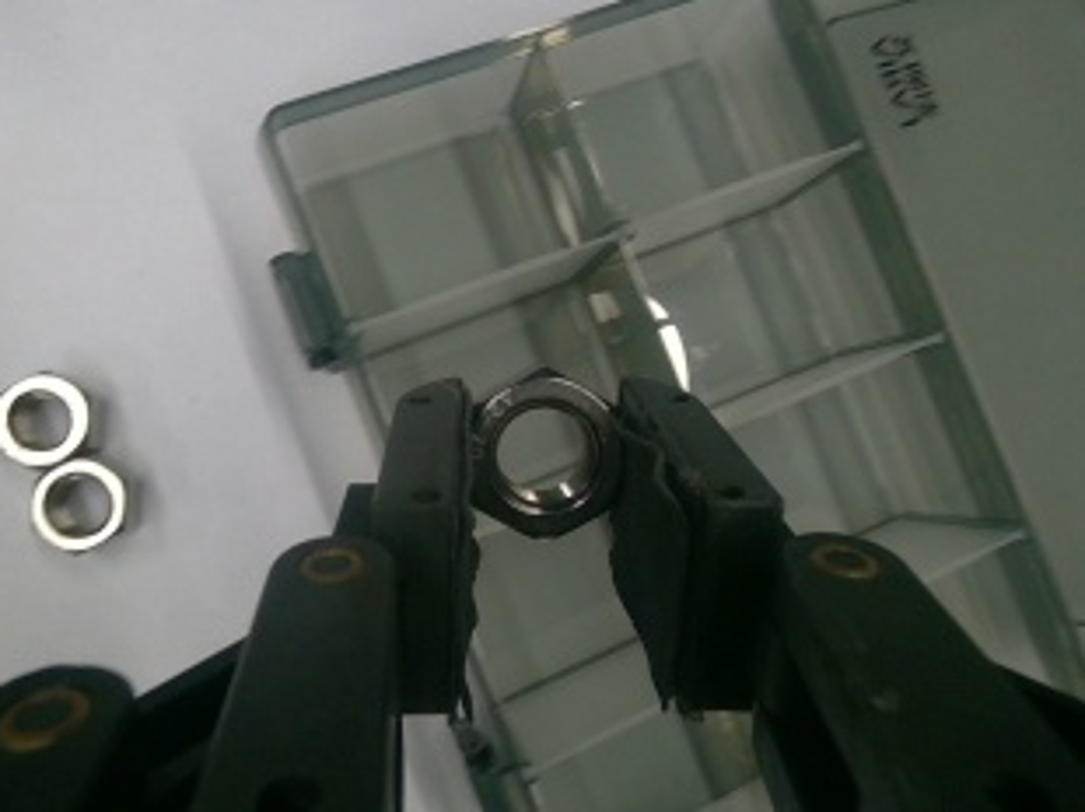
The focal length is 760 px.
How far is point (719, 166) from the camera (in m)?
0.215
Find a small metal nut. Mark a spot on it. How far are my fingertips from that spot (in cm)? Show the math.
Where the fingertips would meet: pixel (535, 436), depth ≈ 11.2 cm
Small metal nut: pixel (36, 390), depth ≈ 17.7 cm
Forward = object depth - fingertip depth = 17.7 - 11.2 = 6.5 cm
Right of the fingertips ≈ -11.1 cm
Down from the fingertips ≈ -0.7 cm
Total distance = √(forward² + right² + down²) = √(6.5² + (-11.1)² + (-0.7)²) = 12.9 cm
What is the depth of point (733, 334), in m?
0.212
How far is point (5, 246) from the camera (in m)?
0.187
